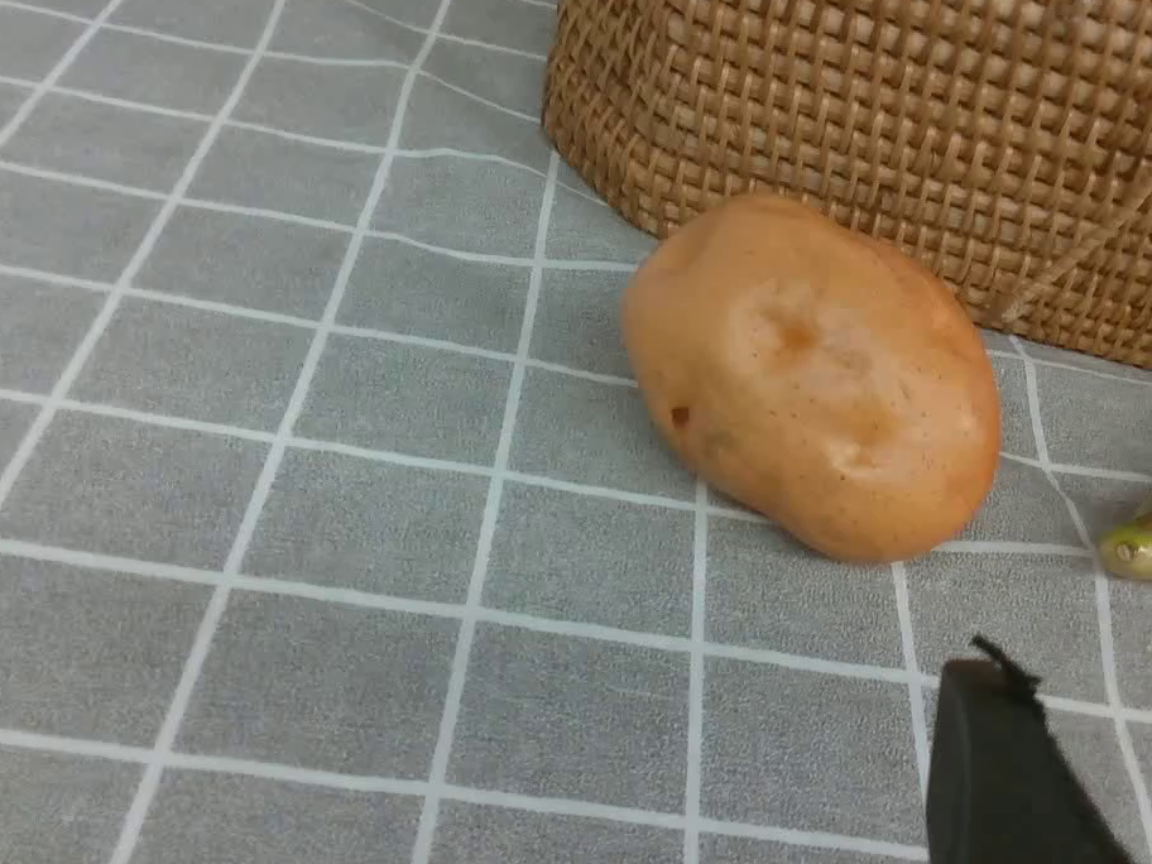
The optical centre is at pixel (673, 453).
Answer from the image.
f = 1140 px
<question>Using the camera axes x right, y down, z forward, what are the x, y, z coordinates of the potato in inches?</question>
<answer>[1.1, -0.6, 9.3]</answer>
